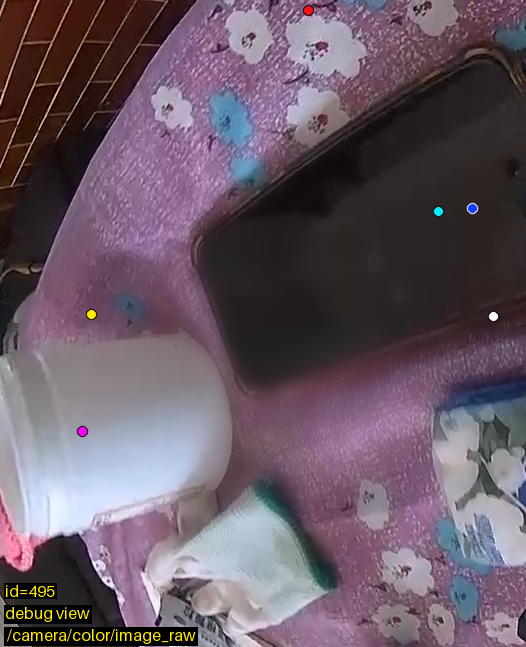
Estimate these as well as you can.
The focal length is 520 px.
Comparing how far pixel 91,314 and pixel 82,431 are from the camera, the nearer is pixel 82,431.
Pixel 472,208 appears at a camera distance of 0.139 metres.
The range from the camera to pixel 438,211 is 0.147 metres.
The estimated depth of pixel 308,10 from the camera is 0.150 metres.
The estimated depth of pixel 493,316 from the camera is 0.141 metres.
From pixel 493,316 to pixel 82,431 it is 0.162 metres.
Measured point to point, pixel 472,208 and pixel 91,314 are 0.224 metres apart.
